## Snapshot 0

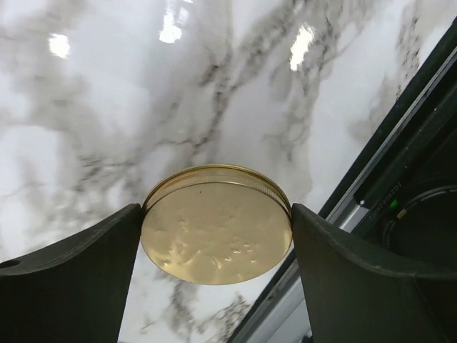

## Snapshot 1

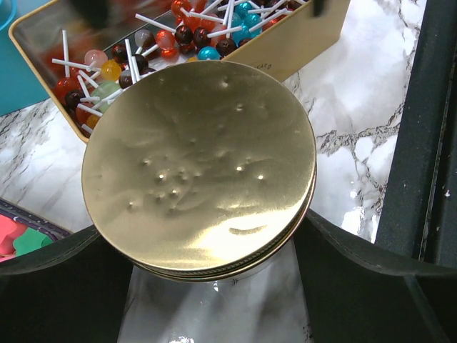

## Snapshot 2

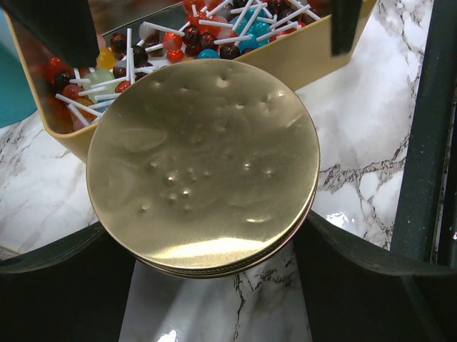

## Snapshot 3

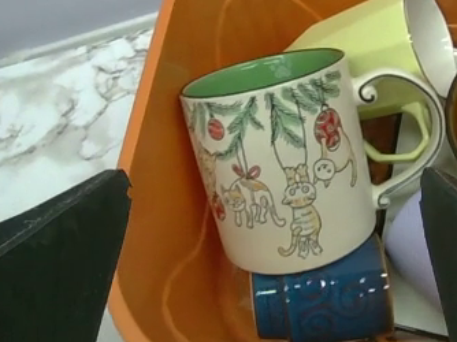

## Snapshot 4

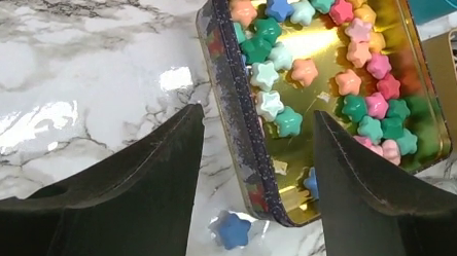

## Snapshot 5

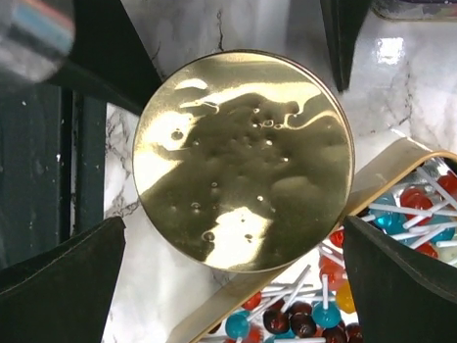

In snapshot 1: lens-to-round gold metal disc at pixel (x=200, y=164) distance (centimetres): 9
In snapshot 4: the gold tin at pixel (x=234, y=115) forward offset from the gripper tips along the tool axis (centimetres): 7
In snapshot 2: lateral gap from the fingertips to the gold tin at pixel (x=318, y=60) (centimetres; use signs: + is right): +6
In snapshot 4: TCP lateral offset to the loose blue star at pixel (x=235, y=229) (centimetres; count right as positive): -2
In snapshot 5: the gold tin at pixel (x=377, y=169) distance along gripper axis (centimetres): 3
